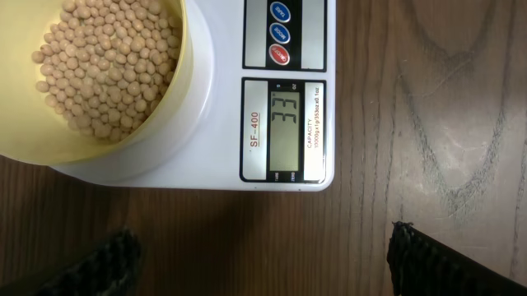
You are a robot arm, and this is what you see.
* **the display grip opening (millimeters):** 20
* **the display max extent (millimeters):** 52
